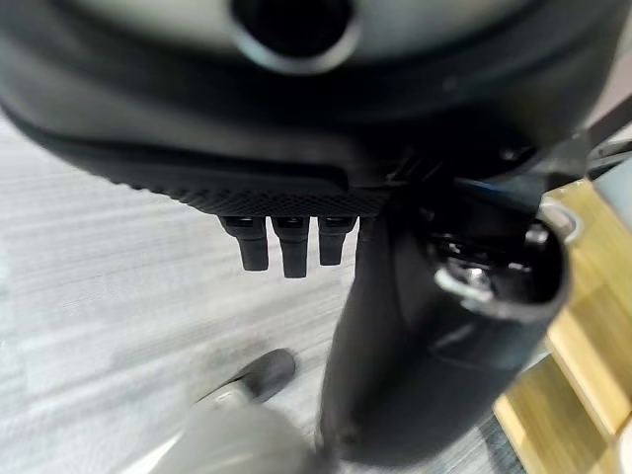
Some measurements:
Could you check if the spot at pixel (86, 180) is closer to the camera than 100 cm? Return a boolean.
true
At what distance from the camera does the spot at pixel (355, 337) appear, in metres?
0.074
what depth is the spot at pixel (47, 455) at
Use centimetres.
43.0
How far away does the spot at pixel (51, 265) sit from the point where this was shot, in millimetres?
514
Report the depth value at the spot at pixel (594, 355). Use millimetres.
435
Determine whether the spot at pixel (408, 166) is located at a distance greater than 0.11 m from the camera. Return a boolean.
false
